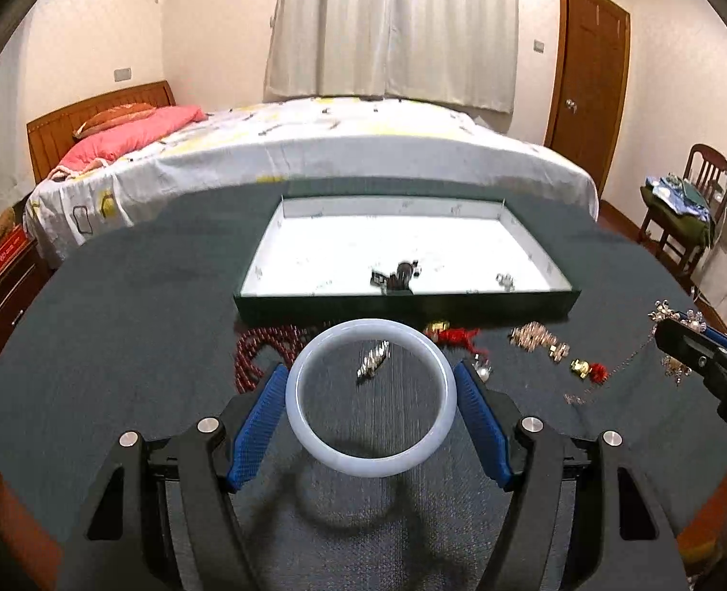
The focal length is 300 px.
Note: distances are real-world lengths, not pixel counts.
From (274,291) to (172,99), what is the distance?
2.365 meters

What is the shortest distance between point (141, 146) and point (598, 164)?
3.208 meters

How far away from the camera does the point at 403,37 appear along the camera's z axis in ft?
4.314

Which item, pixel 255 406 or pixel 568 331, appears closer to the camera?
pixel 255 406

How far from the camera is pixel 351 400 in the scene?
200 millimetres

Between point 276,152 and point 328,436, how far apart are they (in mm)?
602

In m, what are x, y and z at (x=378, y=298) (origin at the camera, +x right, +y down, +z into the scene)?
(0.012, 0.002, 0.232)

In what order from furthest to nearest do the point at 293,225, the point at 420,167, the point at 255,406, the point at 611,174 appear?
the point at 611,174, the point at 420,167, the point at 293,225, the point at 255,406

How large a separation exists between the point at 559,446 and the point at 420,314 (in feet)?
0.621

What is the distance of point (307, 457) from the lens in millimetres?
166

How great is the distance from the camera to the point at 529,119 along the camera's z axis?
5.481ft

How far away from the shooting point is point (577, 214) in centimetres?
52.1

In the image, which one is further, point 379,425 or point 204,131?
point 204,131

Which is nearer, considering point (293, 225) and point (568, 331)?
point (568, 331)

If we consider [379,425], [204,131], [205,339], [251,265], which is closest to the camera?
[379,425]

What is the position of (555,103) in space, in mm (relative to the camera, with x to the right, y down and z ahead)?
(1446, -1457, 1529)

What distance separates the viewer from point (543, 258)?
307mm

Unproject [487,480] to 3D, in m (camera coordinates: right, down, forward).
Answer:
(0.078, 0.119, 0.150)

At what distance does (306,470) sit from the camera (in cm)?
16.0

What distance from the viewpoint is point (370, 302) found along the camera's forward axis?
0.770 feet

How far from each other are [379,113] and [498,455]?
114.7 cm

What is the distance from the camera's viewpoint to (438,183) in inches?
22.84

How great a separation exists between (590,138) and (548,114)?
0.476 m
